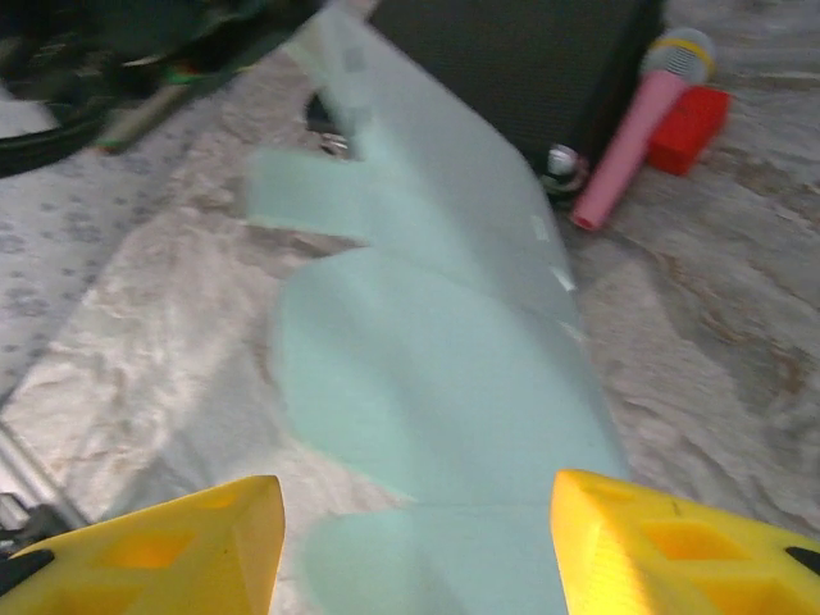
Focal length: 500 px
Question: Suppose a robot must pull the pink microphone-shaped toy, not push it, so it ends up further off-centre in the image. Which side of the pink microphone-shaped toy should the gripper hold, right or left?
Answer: right

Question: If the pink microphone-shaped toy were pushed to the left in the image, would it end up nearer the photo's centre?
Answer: yes

